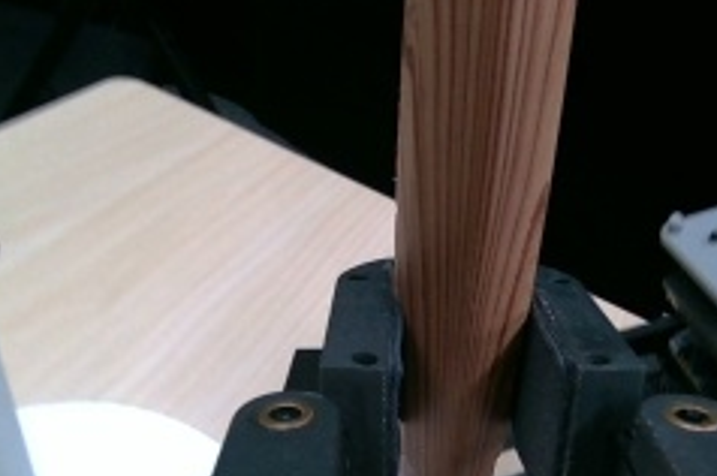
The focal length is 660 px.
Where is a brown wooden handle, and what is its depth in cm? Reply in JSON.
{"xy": [489, 7], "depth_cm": 7.2}
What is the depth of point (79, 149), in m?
0.507
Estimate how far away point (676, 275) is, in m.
0.241
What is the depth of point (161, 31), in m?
1.228
